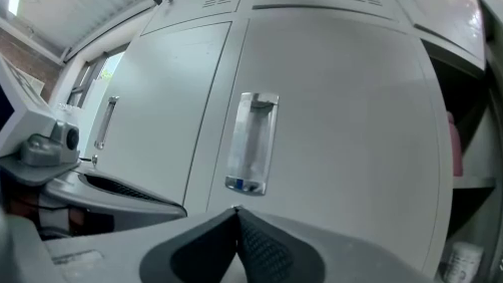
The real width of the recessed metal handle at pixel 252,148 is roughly 4.1 cm.
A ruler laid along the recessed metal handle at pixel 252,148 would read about 10.8 cm.
